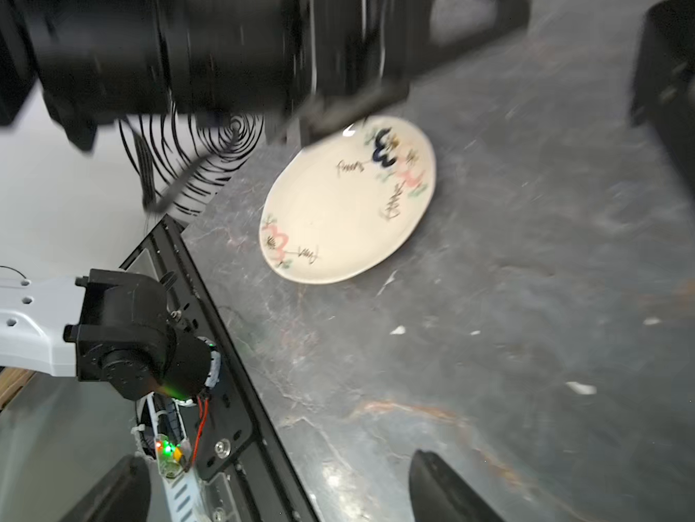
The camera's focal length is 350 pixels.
**which is deeper the spot at pixel <495, 435> or the spot at pixel <488, 292>**
spot at pixel <488, 292>

**which is deeper the spot at pixel <118, 418> or the spot at pixel <438, 359>**
spot at pixel <118, 418>

**which is deeper the spot at pixel <160, 367> or the spot at pixel <601, 472>**
spot at pixel <160, 367>

**How far does the spot at pixel <423, 139> lie from the point of view of this shot (millimeters)?**
368

**How far are the spot at pixel <488, 292> and the spot at pixel <118, 418> from each other (millimeters)?**
435

